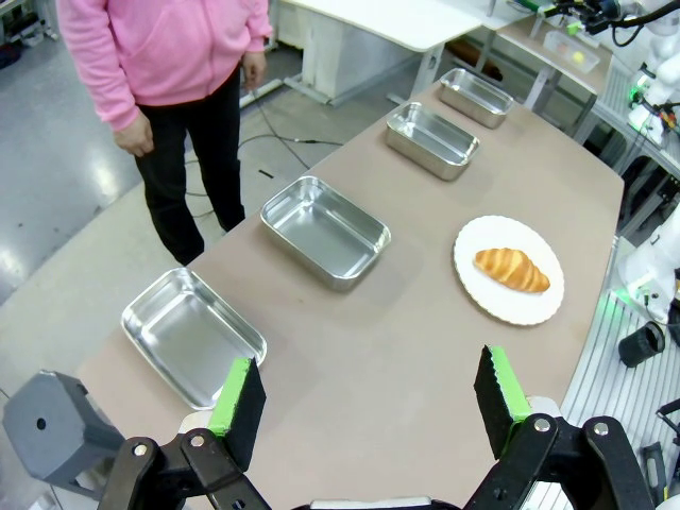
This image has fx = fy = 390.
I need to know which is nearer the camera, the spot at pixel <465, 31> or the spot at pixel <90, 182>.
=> the spot at pixel <465, 31>
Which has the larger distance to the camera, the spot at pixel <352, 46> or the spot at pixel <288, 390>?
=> the spot at pixel <352, 46>
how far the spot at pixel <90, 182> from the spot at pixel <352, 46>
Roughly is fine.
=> approx. 163 centimeters
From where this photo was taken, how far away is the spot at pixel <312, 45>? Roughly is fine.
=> approx. 200 centimeters
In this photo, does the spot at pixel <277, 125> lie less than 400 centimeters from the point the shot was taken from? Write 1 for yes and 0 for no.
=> 1
